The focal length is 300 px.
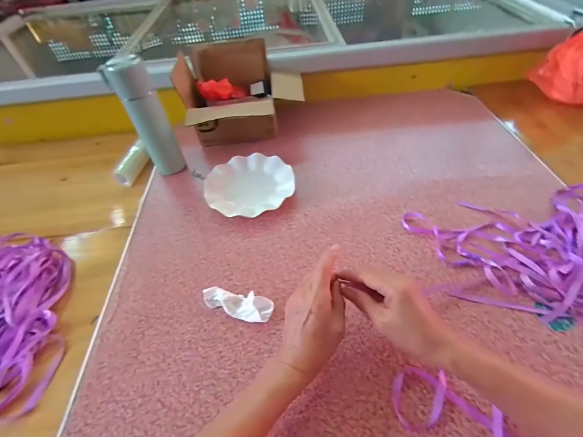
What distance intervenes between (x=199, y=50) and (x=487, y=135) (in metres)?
0.698

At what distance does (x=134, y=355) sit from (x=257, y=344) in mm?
175

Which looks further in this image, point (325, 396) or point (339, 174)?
point (339, 174)

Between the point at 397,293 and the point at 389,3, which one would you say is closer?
the point at 397,293

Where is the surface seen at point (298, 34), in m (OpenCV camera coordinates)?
(0.024, -0.658, 1.073)

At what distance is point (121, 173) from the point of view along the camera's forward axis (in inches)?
26.35

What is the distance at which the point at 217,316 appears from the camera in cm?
45.0

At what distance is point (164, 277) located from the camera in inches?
19.69

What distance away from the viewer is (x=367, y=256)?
0.504 m

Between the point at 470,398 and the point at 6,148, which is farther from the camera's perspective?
the point at 6,148

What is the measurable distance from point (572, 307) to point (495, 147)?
371mm

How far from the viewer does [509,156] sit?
2.091ft

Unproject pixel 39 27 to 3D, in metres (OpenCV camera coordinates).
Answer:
(-1.355, -1.024, 1.588)

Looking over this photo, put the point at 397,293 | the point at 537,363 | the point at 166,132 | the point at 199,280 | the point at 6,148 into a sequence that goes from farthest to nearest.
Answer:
the point at 6,148, the point at 166,132, the point at 199,280, the point at 537,363, the point at 397,293

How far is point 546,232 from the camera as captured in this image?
19.60 inches

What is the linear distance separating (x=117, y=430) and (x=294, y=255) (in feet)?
1.090

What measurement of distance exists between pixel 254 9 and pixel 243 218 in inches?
70.49

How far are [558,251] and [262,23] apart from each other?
6.538 ft

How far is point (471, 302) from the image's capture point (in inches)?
17.21

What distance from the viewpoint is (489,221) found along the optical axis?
53.0 cm

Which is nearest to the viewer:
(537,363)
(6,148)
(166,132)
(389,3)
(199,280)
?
(537,363)

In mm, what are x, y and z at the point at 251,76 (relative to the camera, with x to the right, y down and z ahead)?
(-100, -356, 751)

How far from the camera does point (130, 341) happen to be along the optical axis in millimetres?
431
